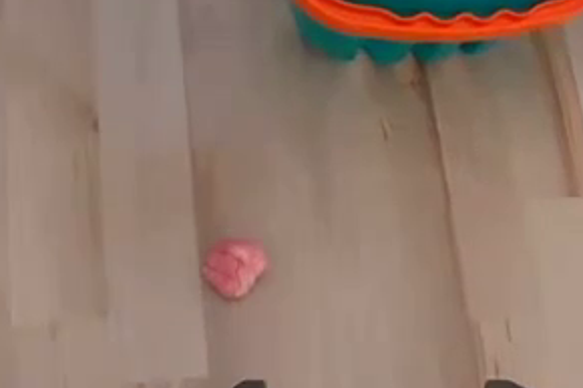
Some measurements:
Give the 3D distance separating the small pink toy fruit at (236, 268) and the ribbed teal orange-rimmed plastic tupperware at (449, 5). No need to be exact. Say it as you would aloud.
sixteen centimetres
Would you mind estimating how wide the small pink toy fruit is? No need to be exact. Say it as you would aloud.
three centimetres
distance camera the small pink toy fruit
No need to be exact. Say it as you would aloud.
thirty-two centimetres
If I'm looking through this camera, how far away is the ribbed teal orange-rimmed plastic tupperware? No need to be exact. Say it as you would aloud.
twenty-nine centimetres
